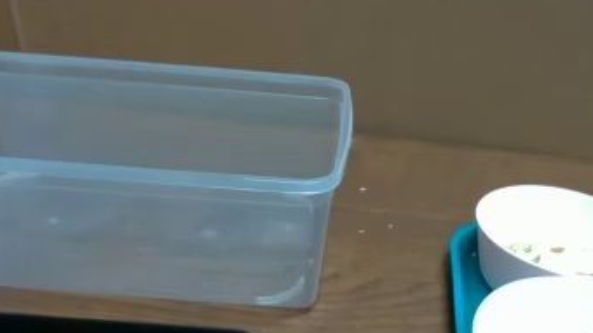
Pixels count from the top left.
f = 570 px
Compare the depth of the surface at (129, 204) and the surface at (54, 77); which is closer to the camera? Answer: The surface at (129, 204)
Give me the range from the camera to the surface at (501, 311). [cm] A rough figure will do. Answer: 30 cm
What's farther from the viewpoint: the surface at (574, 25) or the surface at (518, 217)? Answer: The surface at (574, 25)
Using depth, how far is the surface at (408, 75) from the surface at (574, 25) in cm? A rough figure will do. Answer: 17 cm
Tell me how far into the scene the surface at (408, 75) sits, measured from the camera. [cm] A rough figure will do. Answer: 59 cm
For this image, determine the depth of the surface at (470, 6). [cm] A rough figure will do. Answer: 55 cm
